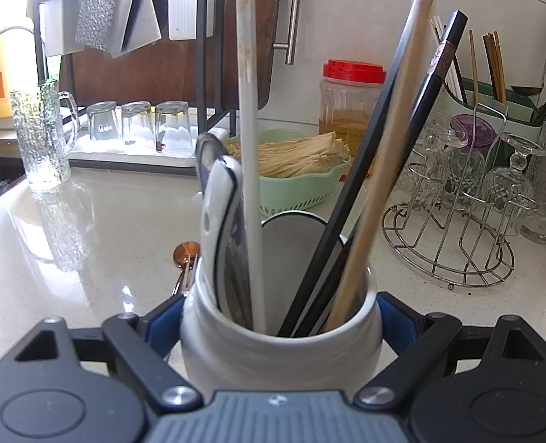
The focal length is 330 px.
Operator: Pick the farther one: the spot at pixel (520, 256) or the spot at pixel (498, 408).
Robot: the spot at pixel (520, 256)
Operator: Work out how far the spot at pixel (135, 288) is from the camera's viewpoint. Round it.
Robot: 28 cm
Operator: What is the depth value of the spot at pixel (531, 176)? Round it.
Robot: 30 cm
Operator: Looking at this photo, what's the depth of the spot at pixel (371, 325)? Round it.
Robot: 10 cm
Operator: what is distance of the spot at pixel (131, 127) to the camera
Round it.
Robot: 50 cm
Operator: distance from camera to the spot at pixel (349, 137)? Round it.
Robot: 46 cm
